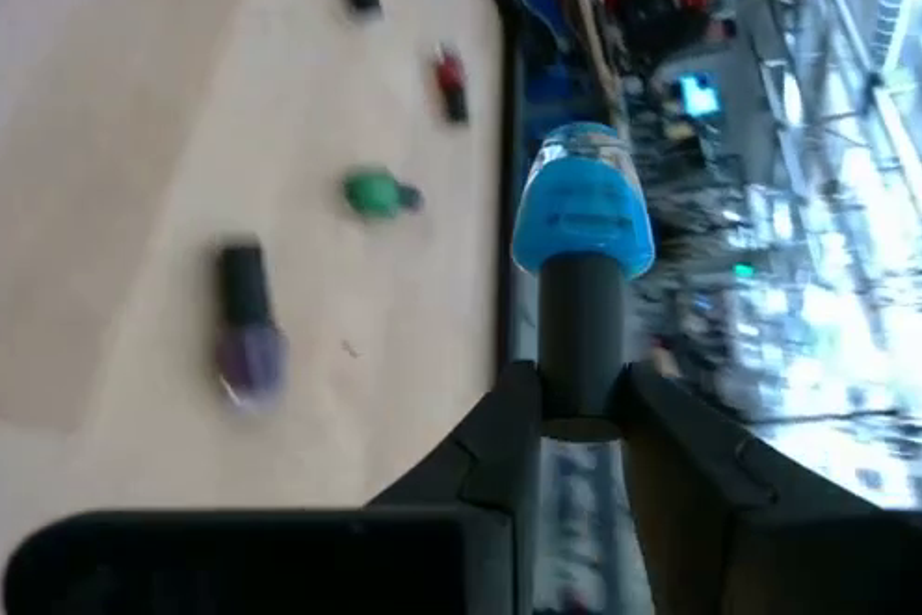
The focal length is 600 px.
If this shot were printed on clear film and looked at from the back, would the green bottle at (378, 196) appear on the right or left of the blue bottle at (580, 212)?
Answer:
right
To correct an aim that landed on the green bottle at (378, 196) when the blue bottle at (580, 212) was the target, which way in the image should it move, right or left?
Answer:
right
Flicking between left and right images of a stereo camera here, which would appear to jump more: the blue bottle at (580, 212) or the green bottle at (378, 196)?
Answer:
the blue bottle
